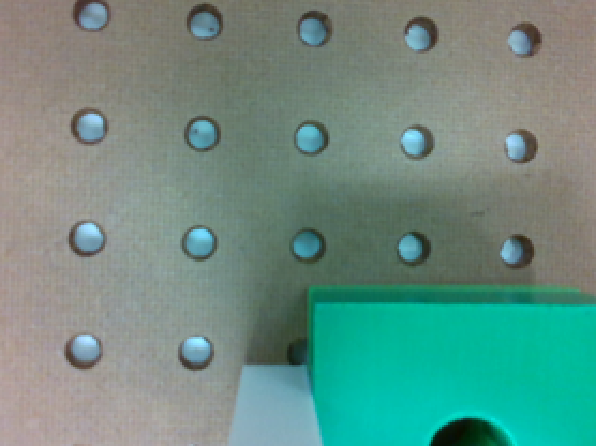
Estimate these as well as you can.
sensor-to-surface at <260, 28> distance: 0.152 meters.
depth to the surface at <341, 239>: 0.155 meters.
camera range to the surface at <239, 318>: 0.154 meters.
